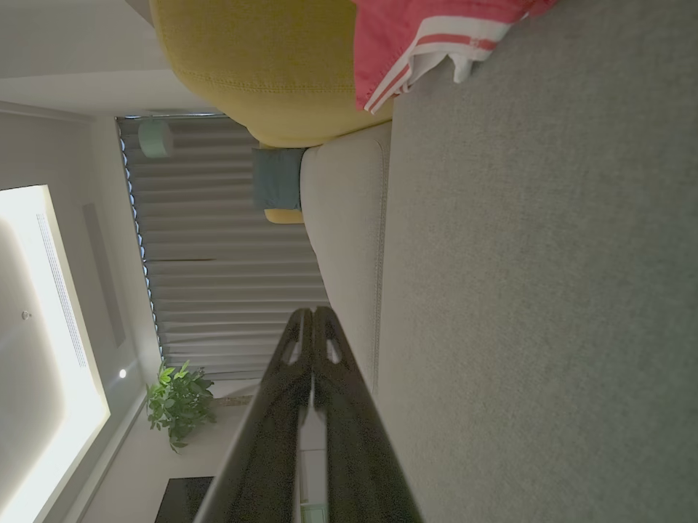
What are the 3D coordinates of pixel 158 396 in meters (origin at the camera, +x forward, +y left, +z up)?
(3.300, 1.902, -1.352)

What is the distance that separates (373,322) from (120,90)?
88.96 inches

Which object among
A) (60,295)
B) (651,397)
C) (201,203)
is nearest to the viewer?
(651,397)

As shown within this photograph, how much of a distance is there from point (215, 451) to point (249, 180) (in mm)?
2676

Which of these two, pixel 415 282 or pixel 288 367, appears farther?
pixel 415 282

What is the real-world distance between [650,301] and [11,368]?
3203mm

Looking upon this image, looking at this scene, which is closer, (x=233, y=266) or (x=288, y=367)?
(x=288, y=367)

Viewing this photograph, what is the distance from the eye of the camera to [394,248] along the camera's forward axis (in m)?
0.37

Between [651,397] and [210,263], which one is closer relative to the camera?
[651,397]

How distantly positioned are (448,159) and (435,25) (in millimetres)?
83

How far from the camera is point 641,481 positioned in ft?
0.41

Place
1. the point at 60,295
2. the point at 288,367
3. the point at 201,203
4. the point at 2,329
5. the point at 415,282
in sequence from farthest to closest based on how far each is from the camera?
1. the point at 201,203
2. the point at 60,295
3. the point at 2,329
4. the point at 415,282
5. the point at 288,367

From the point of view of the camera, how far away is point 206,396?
3.48m

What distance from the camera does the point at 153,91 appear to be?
7.012 feet

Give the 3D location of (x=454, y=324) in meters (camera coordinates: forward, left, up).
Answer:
(0.239, -0.068, -0.041)

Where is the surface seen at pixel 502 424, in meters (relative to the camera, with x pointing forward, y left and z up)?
(0.192, -0.081, -0.087)

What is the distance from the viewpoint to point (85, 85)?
1844 millimetres

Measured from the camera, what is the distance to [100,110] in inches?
114.63

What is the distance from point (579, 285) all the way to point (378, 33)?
206 millimetres

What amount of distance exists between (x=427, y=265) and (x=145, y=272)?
13.639ft

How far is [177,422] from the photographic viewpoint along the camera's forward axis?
3.26 m

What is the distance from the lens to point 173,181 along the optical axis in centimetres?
355.6

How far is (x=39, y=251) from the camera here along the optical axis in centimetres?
247.6
